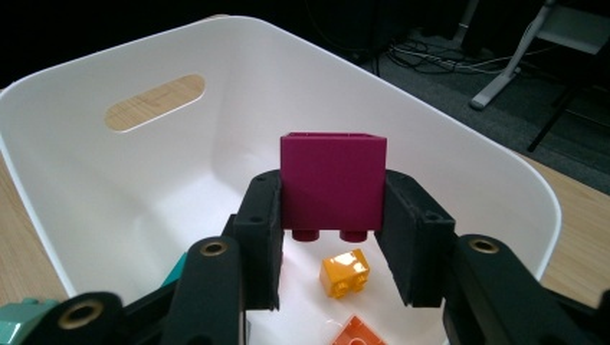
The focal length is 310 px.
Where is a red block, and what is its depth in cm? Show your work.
Pixel: (331, 161)
Opposite edges: (282, 186), (383, 186)
Size in the image = 383 − 282 = 101 px
Physical size ≈ 3.0 cm
Distance from the camera = focal length × physical size / size in the image = 310 × 3.0 / 101 = 9.2 cm
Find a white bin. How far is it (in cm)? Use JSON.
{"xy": [130, 193], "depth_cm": 27.0}
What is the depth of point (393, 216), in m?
0.09
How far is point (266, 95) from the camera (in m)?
0.28
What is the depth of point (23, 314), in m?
0.21
